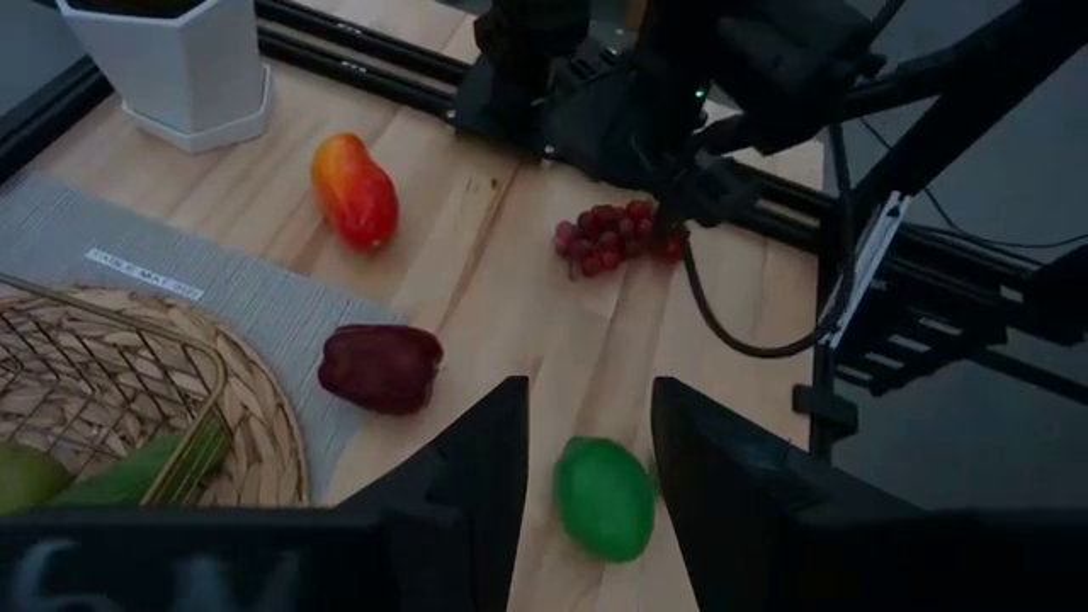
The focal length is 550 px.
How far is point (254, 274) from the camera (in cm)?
46.3
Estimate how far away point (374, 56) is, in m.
0.62
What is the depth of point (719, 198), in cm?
37.5
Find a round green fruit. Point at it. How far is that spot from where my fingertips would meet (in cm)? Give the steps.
Where the fingertips would meet: at (598, 407), depth ≈ 11.0 cm
Round green fruit: at (602, 481), depth ≈ 37.3 cm
Forward = object depth − fingertip depth = 37.3 − 11.0 = 26.3 cm
Right of the fingertips ≈ 2.7 cm
Down from the fingertips ≈ 9.7 cm
Total distance = √(forward² + right² + down²) = √(26.3² + 2.7² + 9.7²) = 28.2 cm
